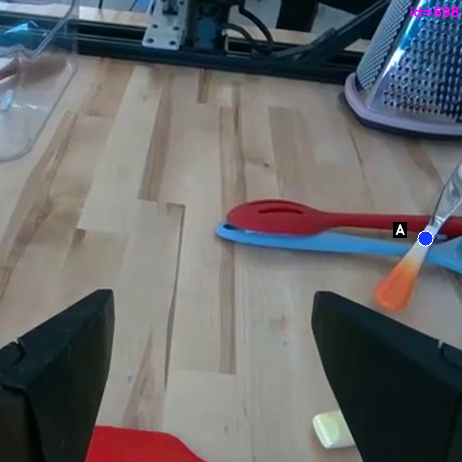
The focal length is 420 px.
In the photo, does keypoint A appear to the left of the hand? No.
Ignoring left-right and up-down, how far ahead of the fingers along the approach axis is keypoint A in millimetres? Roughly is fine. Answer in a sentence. It's 218 millimetres.
